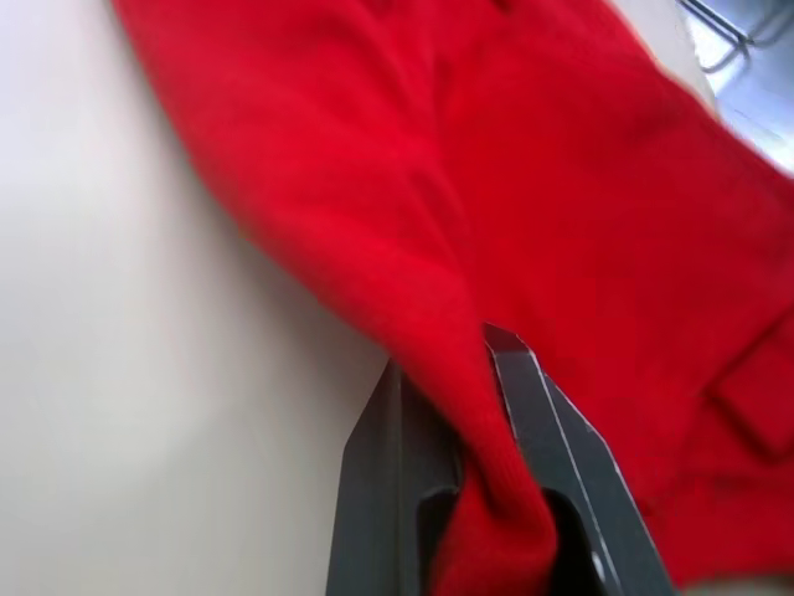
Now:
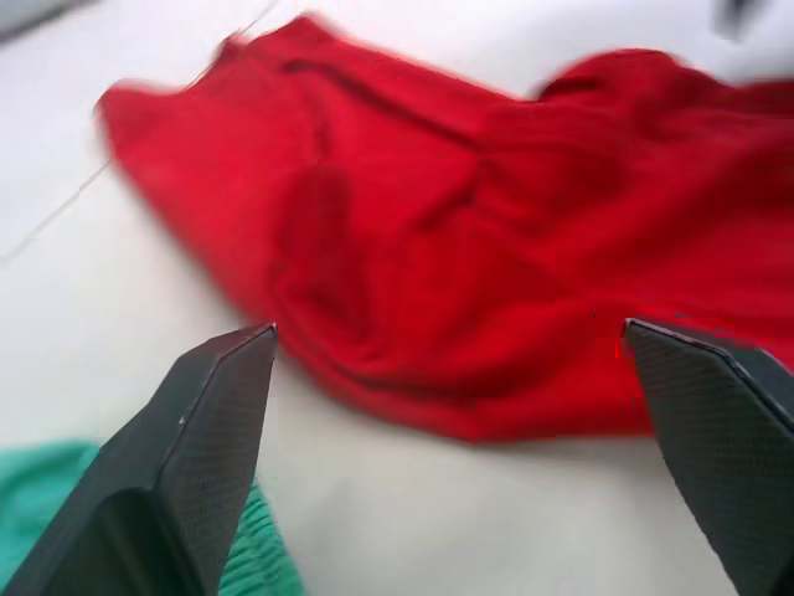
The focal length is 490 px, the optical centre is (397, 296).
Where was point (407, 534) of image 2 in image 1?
[14, 388]
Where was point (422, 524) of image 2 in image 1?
[38, 374]
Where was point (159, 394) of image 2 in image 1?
on the gripper
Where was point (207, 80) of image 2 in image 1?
out of view
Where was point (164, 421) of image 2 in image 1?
on the gripper
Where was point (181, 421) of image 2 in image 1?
on the gripper
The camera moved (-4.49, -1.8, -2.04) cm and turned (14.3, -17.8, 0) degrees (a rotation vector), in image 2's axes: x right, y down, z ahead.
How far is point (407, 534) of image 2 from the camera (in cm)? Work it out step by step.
Same point in image 1: (14, 388)
Lens distortion: small
Without the rotation = (14, 388) rotated by (-14.3, 17.8, 0) degrees = (199, 496)
Disparity in x = 199 - 407 = -208 px
Pixels from centre = 199 - 397 = -198 px
Depth = (focal length * move right - pixels from centre * move ahead) / disparity = (490 * (-4.49) - (-198) * (-2.04)) / (-208) = (-2200.1 - 403.92) / (-208) = -2604.02 / (-208) = 12.5 cm
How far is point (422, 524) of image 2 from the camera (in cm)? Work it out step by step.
Same point in image 1: (38, 374)
Lens distortion: small
Without the rotation = (38, 374) rotated by (-14.3, 17.8, 0) degrees = (219, 485)
Disparity in x = 219 - 422 = -203 px
Pixels from centre = 219 - 397 = -178 px
Depth = (focal length * move right - pixels from centre * move ahead) / disparity = (490 * (-4.49) - (-178) * (-2.04)) / (-203) = (-2200.1 - 363.12) / (-203) = -2563.22 / (-203) = 12.6 cm
